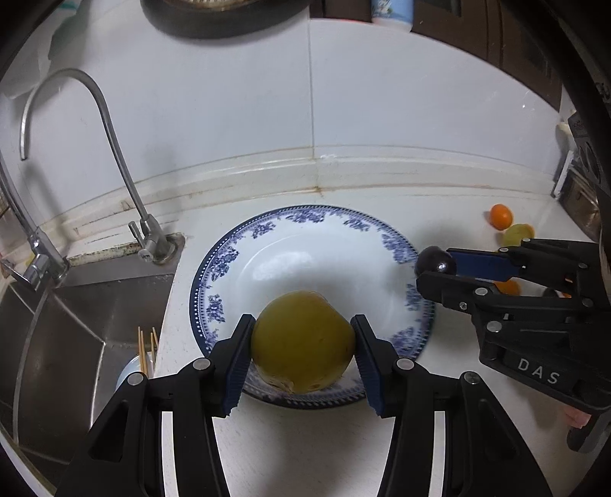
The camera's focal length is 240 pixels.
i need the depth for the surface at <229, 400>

0.066 metres.

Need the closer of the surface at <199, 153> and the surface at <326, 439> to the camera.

The surface at <326, 439>.

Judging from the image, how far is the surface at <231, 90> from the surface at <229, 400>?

0.304 metres.

